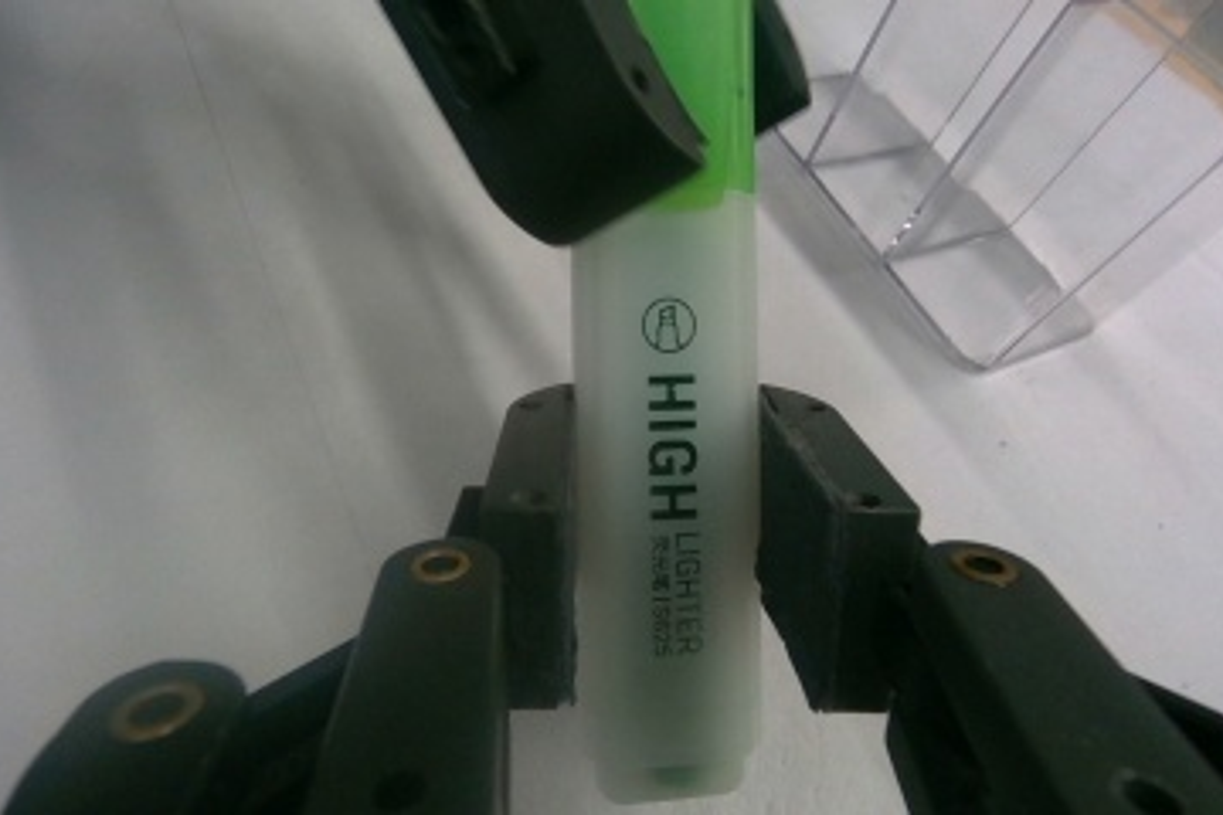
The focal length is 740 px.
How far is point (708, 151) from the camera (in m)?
0.078
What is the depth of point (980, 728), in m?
0.055
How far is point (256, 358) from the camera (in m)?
0.161
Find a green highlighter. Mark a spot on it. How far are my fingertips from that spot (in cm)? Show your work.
Where the fingertips would meet: pixel (658, 449), depth ≈ 11.2 cm
Green highlighter: pixel (664, 286), depth ≈ 7.9 cm
Forward = object depth − fingertip depth = 7.9 − 11.2 = -3.3 cm
Right of the fingertips ≈ -0.2 cm
Down from the fingertips ≈ -1.9 cm
Total distance = √(forward² + right² + down²) = √((-3.3)² + (-0.2)² + (-1.9)²) = 3.8 cm
